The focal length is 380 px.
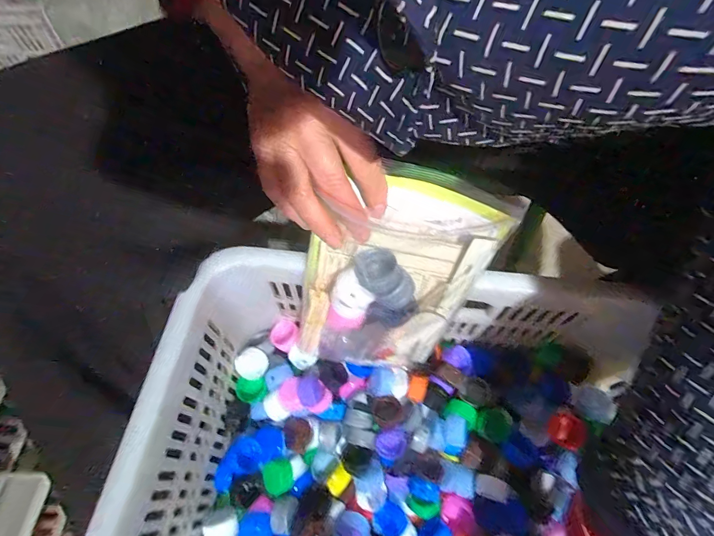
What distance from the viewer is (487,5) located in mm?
128

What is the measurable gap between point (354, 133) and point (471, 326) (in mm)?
250

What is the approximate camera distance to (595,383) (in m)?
0.394

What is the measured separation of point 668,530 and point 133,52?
0.448 metres

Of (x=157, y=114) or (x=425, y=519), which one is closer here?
(x=157, y=114)

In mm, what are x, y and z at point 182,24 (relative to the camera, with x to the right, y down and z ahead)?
(-128, -179, 278)

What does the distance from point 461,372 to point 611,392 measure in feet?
0.482

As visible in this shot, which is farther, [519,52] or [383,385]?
[383,385]

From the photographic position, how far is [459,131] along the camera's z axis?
0.188 meters

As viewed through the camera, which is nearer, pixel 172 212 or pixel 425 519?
pixel 172 212

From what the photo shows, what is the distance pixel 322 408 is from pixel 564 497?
0.823ft

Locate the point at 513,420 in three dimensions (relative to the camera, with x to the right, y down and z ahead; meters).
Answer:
(0.171, 0.166, 0.412)

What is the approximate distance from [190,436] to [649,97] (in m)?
0.377

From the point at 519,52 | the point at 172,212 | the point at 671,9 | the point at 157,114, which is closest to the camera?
the point at 671,9

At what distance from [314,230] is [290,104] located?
0.267 ft

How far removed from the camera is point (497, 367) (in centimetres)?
42.8

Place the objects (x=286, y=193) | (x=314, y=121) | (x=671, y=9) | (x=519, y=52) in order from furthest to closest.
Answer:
(x=286, y=193) → (x=314, y=121) → (x=519, y=52) → (x=671, y=9)

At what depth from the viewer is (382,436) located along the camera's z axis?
0.410m

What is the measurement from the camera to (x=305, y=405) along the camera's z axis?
0.404 meters

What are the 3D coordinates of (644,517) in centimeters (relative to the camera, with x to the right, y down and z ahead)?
(16.6, 14.4, 21.8)

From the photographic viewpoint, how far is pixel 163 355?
0.946 feet

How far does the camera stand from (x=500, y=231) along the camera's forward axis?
0.858 feet

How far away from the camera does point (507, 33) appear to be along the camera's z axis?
0.128 metres
